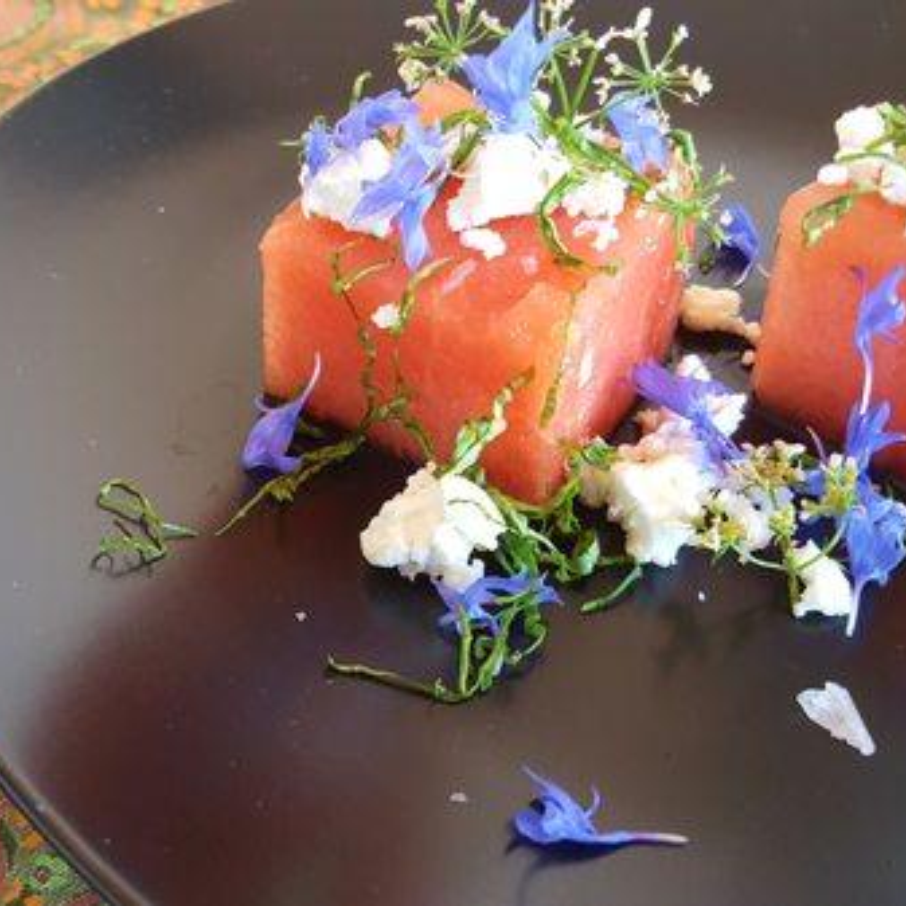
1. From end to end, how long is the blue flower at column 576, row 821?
The maximum extent of the blue flower at column 576, row 821 is roughly 0.019 m.
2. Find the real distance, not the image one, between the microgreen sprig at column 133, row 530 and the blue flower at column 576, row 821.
The distance of the microgreen sprig at column 133, row 530 from the blue flower at column 576, row 821 is about 0.071 m.
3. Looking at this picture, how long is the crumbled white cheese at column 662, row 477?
Along its longest axis, the crumbled white cheese at column 662, row 477 measures 0.025 m.
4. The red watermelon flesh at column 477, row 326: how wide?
In reality, the red watermelon flesh at column 477, row 326 is 0.049 m wide.
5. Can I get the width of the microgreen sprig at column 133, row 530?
The width across the microgreen sprig at column 133, row 530 works out to 0.012 m.
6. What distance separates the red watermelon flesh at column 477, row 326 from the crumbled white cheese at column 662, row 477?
The straight-line distance between the red watermelon flesh at column 477, row 326 and the crumbled white cheese at column 662, row 477 is 0.030 m.
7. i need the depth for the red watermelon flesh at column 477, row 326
The red watermelon flesh at column 477, row 326 is at a depth of 0.302 m.
